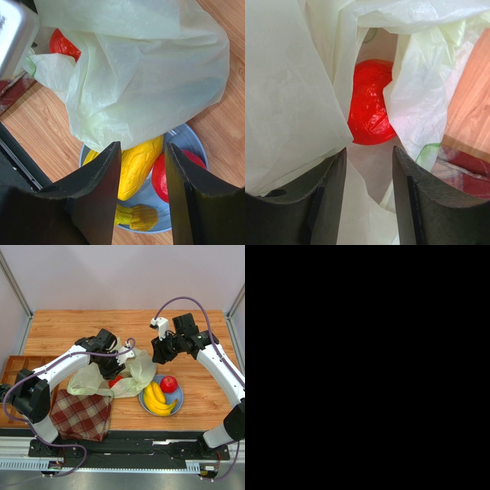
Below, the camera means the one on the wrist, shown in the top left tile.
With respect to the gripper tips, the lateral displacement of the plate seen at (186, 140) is 6.6 cm to the right.
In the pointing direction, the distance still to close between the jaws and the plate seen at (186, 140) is 10.7 cm.
